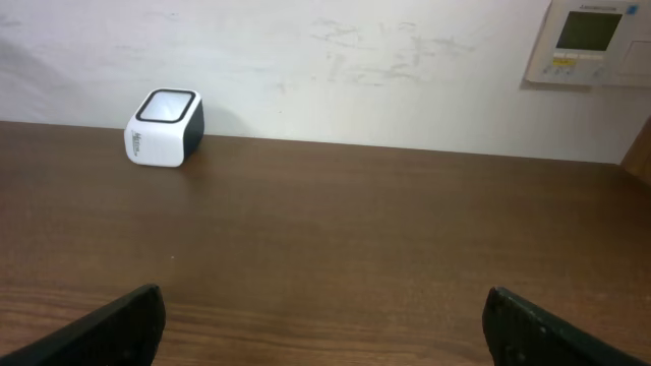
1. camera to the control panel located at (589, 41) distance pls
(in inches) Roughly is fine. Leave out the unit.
21
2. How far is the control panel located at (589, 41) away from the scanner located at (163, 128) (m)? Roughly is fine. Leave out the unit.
0.69
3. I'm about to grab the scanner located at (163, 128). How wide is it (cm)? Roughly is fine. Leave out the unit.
12
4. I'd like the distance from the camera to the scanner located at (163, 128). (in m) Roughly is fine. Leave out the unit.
0.49
